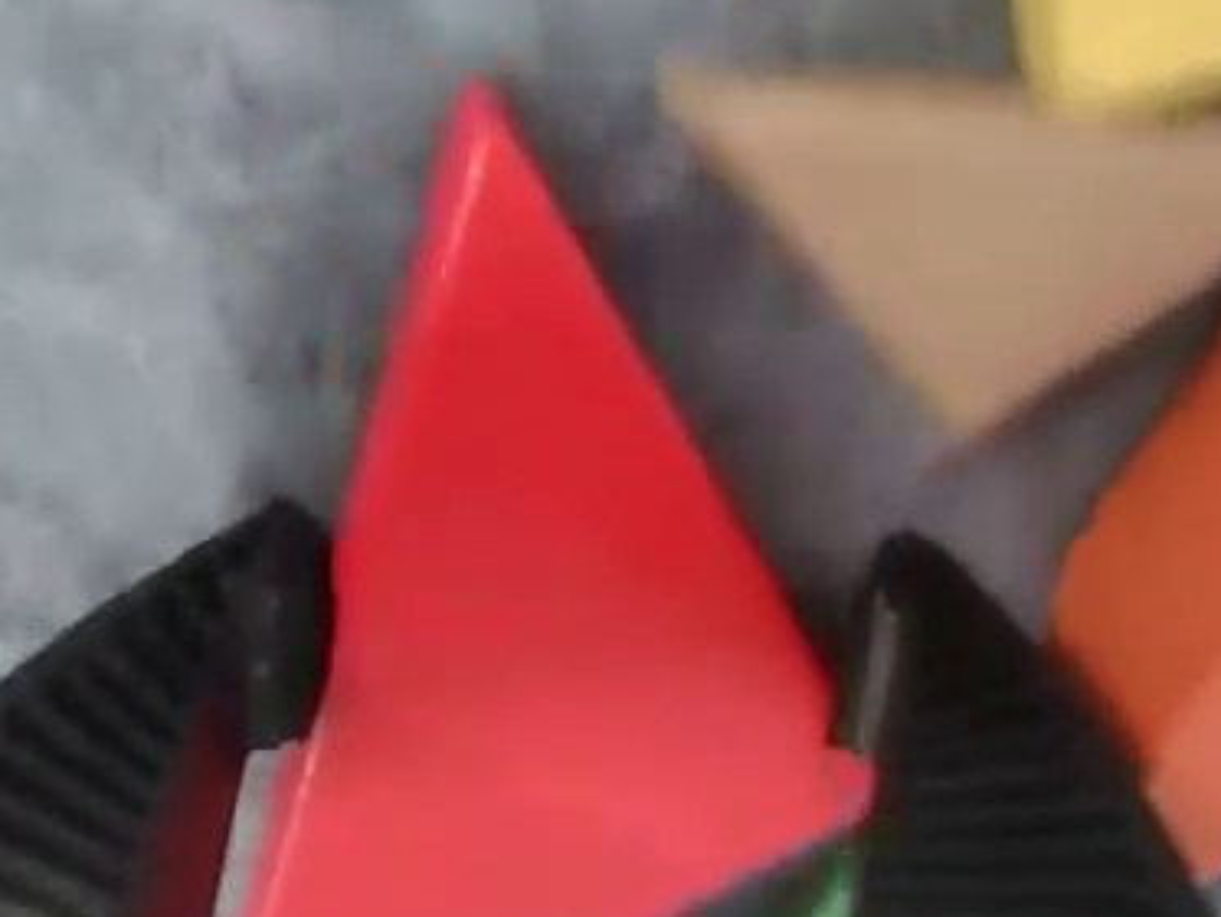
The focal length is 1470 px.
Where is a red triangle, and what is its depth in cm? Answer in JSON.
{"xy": [541, 758], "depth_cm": 12.0}
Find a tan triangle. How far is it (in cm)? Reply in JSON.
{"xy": [980, 217], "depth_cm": 9.9}
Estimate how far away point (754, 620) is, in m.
0.114
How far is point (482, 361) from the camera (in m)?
0.103
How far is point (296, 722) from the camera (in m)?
0.114
